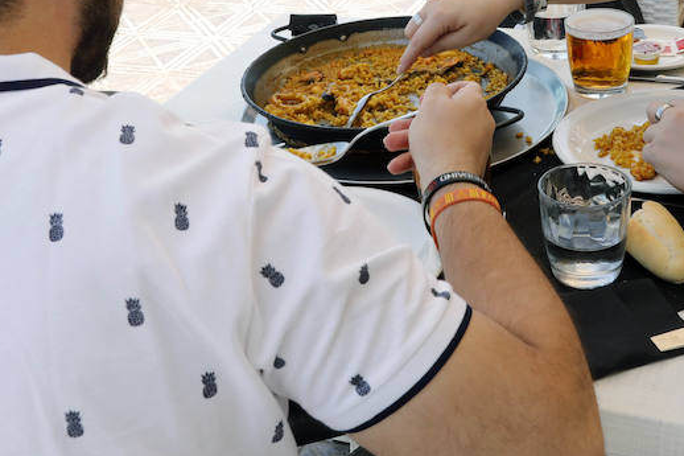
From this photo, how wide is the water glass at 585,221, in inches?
Roughly 3 in
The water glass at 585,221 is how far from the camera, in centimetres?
Roughly 132 cm
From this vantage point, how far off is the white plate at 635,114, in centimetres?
Roughly 159 cm
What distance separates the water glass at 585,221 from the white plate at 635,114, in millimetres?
Roughly 294 mm
